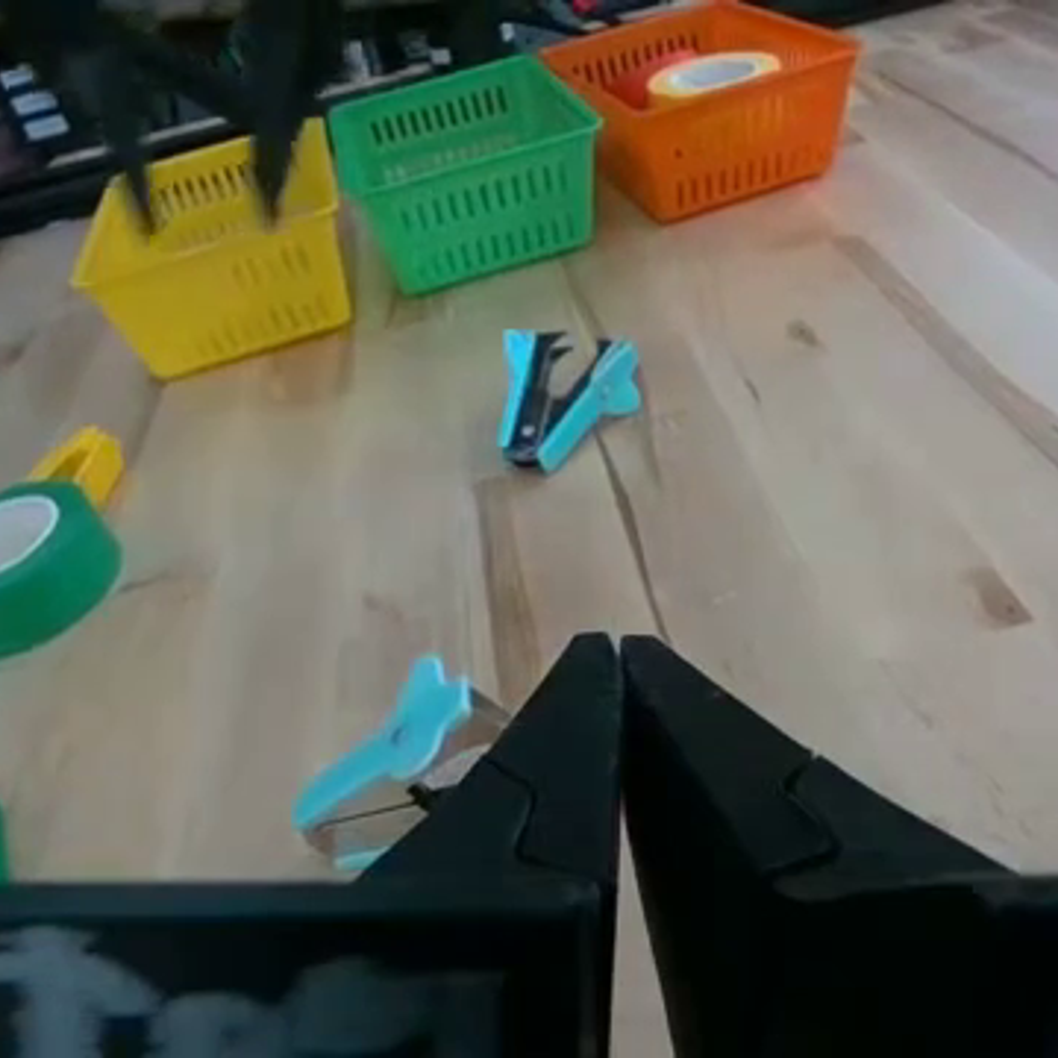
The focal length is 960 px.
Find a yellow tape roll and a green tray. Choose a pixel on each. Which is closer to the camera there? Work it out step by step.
Yellow tape roll: pixel (715, 72), depth ≈ 43.4 cm
Green tray: pixel (448, 121), depth ≈ 51.4 cm
Compare the depths: 43.4 < 51.4
Closer: yellow tape roll
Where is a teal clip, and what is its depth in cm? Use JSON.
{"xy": [362, 803], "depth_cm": 19.5}
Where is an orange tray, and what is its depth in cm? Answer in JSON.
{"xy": [703, 151], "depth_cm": 41.5}
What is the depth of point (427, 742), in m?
0.19
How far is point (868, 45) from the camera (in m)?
0.58
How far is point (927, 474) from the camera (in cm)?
27.5
